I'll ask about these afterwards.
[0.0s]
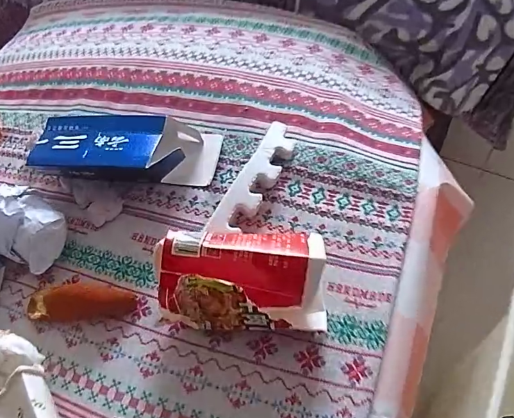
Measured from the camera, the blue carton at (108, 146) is 296 millimetres away.
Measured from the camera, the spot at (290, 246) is 232 millimetres away.
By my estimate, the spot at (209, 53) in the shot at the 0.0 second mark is 413 millimetres from the camera.
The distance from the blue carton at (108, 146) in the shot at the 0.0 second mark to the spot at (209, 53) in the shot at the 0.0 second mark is 170 millimetres.
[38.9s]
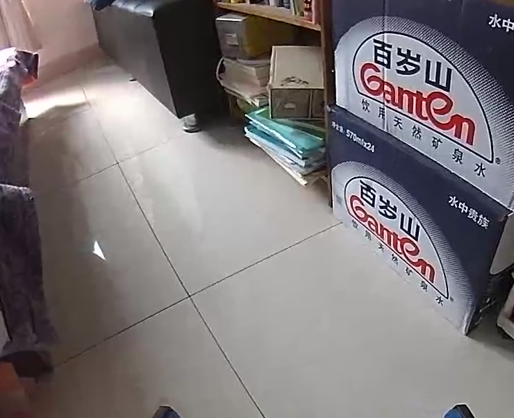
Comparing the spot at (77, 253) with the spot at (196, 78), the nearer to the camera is the spot at (77, 253).
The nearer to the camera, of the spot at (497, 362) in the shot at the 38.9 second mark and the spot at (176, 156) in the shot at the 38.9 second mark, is the spot at (497, 362) in the shot at the 38.9 second mark.
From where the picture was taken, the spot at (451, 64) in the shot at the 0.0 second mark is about 451 millimetres away.
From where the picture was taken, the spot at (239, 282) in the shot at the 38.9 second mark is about 726 millimetres away.
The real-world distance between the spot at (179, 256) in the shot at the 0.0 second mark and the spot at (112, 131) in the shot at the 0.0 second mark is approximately 138 millimetres.
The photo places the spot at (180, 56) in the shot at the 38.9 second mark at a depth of 1040 millimetres.
